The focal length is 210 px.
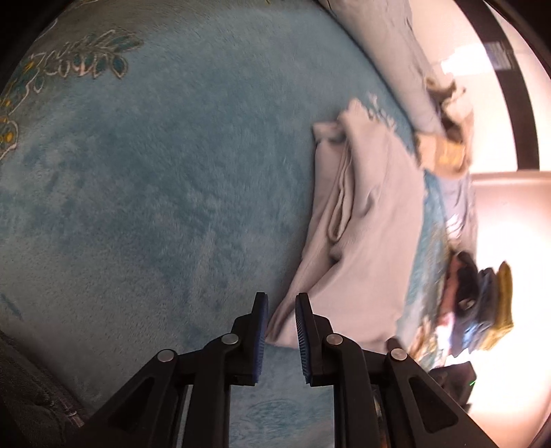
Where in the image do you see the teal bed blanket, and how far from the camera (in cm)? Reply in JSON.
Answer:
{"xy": [155, 190], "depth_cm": 10.2}

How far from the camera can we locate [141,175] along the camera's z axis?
0.317ft

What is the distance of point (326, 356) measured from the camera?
0.070 meters

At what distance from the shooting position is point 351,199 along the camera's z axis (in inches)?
6.27

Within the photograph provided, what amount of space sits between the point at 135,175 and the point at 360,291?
0.634 ft

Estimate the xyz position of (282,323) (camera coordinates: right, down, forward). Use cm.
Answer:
(0.3, 5.9, 14.5)

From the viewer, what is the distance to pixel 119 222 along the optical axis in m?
0.091

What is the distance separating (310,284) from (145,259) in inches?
4.48

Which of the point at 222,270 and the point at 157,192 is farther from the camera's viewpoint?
the point at 222,270

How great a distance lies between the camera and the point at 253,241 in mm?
140

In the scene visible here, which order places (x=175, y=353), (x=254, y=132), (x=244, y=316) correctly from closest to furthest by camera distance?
1. (x=175, y=353)
2. (x=244, y=316)
3. (x=254, y=132)

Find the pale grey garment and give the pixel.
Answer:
[372,241]

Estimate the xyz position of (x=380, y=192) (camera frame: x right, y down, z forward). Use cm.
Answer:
(8.9, -4.3, 16.7)

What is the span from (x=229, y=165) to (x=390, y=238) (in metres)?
0.169

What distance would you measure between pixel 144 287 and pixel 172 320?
2.5 centimetres

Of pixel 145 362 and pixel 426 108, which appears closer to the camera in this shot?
pixel 145 362

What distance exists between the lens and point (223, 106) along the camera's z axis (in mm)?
123

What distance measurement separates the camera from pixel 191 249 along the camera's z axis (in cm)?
11.6

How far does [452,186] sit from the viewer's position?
39.0cm
